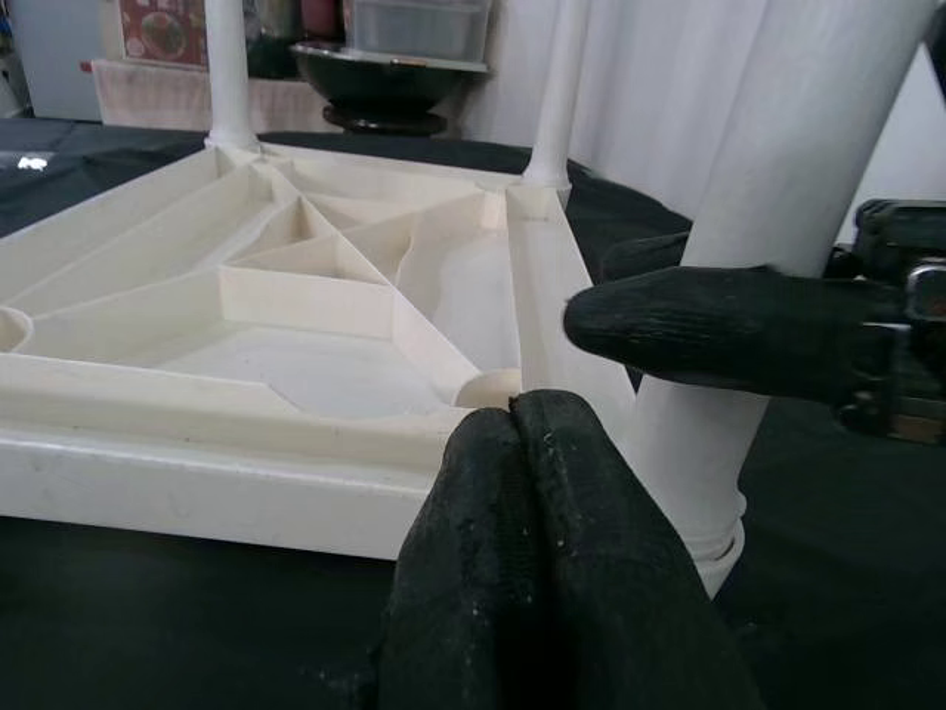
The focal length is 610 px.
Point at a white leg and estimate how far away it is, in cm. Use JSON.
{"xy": [231, 129], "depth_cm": 49.5}
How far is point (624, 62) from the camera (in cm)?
72.7
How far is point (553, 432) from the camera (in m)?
0.077
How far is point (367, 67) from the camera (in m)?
0.910
